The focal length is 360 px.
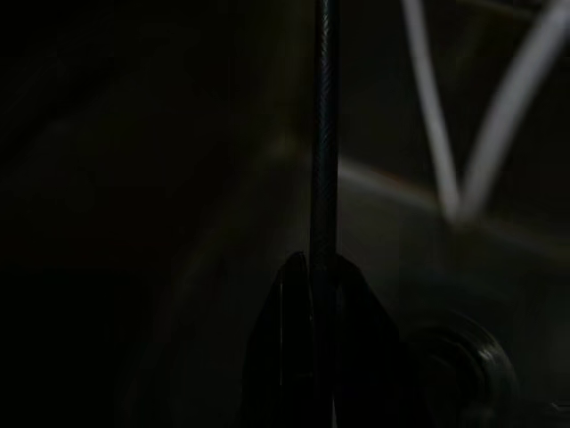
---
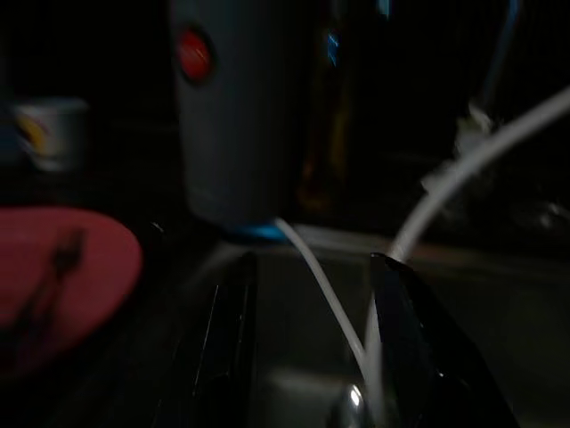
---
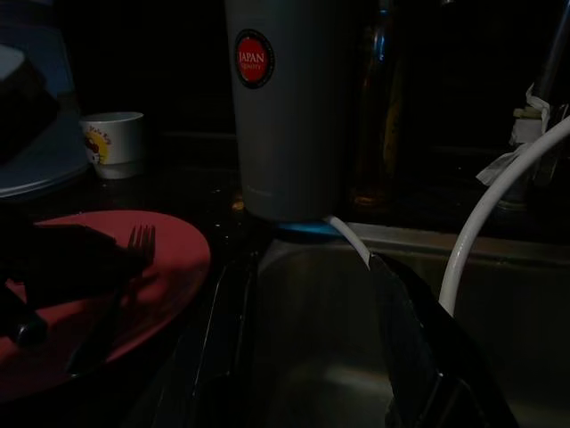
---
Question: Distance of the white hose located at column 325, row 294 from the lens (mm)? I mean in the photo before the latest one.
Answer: 374

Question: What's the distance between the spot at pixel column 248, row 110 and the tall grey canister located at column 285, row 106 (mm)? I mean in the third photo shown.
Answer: 40

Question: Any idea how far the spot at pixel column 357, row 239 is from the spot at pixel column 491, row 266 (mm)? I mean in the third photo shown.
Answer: 135

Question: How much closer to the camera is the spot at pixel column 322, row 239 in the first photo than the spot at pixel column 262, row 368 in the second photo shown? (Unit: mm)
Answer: 331

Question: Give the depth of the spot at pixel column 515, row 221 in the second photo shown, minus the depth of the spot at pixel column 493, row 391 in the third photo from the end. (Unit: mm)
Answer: 116

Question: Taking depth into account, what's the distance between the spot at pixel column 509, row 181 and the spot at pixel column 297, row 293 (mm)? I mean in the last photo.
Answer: 216

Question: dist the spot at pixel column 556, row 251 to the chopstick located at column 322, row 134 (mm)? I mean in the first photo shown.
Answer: 343

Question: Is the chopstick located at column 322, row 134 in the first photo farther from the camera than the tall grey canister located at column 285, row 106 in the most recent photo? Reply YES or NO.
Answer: NO.

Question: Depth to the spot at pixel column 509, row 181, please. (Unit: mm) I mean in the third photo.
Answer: 258

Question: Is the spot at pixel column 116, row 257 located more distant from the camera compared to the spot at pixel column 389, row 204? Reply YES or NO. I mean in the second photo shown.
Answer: NO.

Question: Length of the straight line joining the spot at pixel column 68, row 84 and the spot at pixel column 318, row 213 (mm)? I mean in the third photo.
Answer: 376

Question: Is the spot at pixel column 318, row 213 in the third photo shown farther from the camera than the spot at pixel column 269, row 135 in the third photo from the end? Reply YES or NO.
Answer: YES.

